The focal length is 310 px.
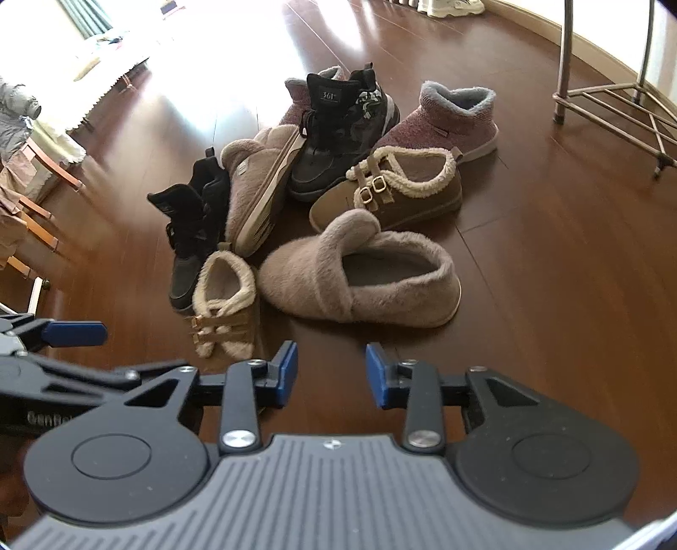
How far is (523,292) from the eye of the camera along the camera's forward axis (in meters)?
0.366

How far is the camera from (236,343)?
414 mm

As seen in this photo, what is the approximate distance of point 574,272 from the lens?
0.349 meters

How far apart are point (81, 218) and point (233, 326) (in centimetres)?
112.4

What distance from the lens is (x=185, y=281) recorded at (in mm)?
501

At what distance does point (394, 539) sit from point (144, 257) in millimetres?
795

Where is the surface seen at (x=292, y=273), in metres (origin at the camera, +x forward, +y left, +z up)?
(0.413, 0.047, 0.000)

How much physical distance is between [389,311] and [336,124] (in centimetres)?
32.7

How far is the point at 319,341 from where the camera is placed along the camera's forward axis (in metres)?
0.430

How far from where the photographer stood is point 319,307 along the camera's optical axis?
39.3 centimetres

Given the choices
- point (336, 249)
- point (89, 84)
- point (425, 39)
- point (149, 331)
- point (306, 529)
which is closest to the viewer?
point (306, 529)

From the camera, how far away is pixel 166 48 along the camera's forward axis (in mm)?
2622

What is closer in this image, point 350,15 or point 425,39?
point 425,39

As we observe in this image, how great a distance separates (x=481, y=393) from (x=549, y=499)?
0.135ft

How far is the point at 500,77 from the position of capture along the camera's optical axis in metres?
0.626

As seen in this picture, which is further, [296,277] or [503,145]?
[503,145]

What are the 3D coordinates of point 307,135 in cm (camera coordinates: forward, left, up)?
(53.2, 3.7, 24.8)
